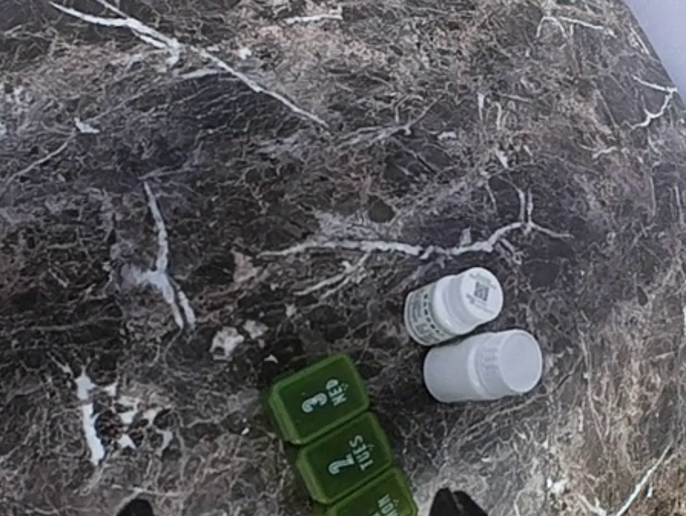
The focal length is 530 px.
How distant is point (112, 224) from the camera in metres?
0.22

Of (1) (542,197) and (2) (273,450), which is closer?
(2) (273,450)

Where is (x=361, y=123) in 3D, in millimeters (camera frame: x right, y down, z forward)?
(11, -78, 300)

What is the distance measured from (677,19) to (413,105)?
1.643 feet

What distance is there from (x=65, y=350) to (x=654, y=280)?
431 millimetres

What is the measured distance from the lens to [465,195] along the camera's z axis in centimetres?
32.0

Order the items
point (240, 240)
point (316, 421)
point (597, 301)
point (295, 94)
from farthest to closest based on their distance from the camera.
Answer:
point (597, 301) > point (295, 94) > point (240, 240) > point (316, 421)

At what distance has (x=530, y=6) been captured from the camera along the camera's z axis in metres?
0.43

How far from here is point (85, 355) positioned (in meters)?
0.20

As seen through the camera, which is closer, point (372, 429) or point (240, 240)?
point (372, 429)

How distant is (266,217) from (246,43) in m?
0.11

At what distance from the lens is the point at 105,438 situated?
19.6 cm

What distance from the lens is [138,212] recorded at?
22.9cm

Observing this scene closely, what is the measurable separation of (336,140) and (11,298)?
187 millimetres

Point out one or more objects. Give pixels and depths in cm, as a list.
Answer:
- green three-compartment pill organizer (339,453): 21.4 cm

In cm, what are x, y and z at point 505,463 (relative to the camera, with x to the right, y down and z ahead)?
(9.6, 11.7, 28.0)

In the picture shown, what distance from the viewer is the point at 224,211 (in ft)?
0.81

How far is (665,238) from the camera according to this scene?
423 mm
